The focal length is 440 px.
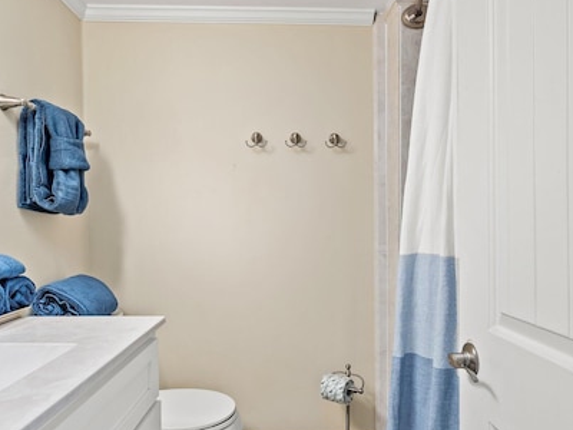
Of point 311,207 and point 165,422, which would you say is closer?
point 165,422

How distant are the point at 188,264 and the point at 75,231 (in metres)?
0.52

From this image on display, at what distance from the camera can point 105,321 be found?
1166 millimetres

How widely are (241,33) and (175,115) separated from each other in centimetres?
51

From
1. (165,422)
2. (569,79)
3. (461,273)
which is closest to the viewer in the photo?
(569,79)

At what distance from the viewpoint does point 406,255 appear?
140 centimetres

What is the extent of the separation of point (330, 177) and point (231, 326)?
34.0 inches

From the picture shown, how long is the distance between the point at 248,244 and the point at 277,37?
1.01 metres

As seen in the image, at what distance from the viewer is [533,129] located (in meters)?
0.67

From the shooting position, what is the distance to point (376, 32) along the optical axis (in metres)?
2.12

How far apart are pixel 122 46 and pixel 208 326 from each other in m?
1.40

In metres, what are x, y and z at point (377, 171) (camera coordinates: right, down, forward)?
(0.44, -0.21, 2.11)

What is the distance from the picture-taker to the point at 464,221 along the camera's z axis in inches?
35.6

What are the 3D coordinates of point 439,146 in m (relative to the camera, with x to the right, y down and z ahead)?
(0.45, -0.20, 1.28)

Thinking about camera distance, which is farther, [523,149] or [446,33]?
[446,33]

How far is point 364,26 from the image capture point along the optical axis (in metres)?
2.14

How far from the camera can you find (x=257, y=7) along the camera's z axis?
208 cm

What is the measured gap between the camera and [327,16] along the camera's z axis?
2.11m

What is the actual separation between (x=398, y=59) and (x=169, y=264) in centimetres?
140

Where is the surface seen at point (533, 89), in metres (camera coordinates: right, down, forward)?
(0.38, -0.19, 0.67)

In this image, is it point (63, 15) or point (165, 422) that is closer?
point (165, 422)

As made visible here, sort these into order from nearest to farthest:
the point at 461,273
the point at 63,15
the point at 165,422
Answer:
1. the point at 461,273
2. the point at 165,422
3. the point at 63,15

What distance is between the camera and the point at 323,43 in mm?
2131
